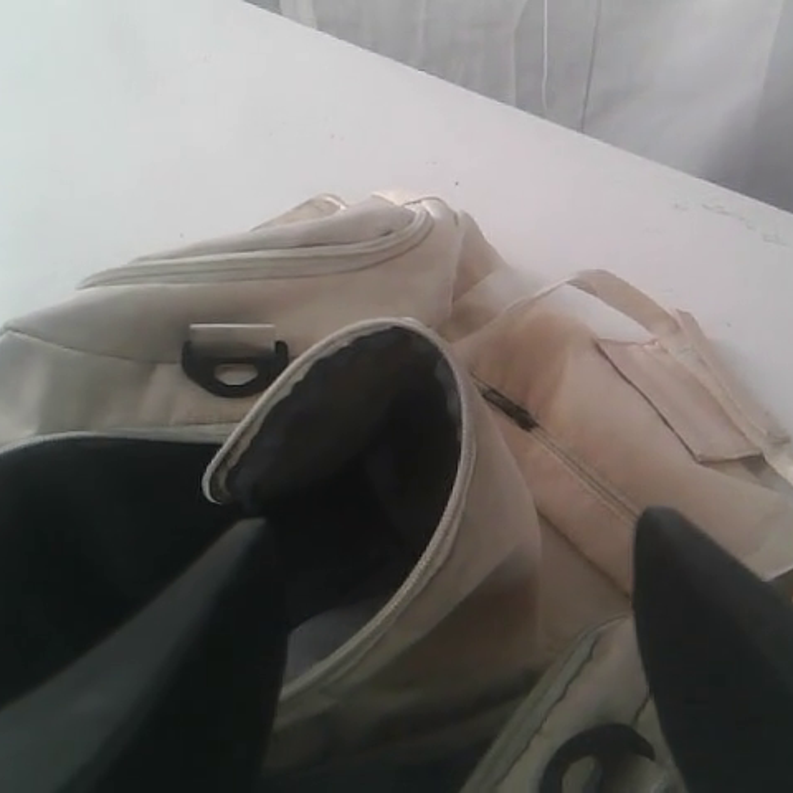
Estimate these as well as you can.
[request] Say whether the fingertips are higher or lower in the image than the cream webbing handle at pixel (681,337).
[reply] lower
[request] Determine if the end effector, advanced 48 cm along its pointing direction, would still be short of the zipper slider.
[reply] no
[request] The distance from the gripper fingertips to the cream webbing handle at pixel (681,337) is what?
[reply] approx. 44.7 cm
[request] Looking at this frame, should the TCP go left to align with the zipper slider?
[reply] no
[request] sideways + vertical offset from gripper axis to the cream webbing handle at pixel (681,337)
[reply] right 16.0 cm, then down 9.7 cm
